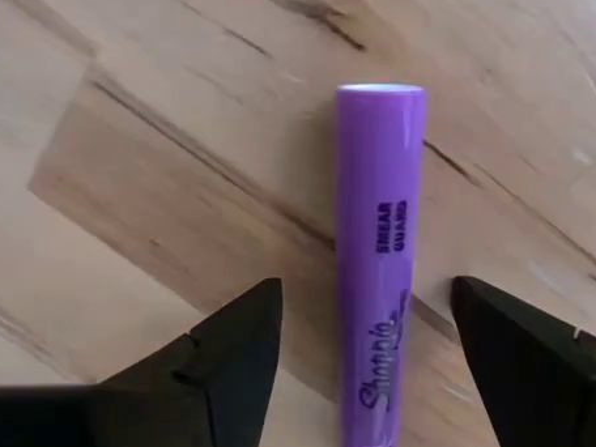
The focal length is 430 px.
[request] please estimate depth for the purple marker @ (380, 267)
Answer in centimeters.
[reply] roughly 9cm
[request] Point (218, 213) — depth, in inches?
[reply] roughly 4in
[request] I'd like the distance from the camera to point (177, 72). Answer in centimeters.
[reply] roughly 10cm
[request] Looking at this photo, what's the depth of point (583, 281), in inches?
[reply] roughly 4in
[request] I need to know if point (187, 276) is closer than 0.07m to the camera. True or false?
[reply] false
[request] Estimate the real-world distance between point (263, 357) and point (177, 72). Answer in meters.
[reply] roughly 0.07m
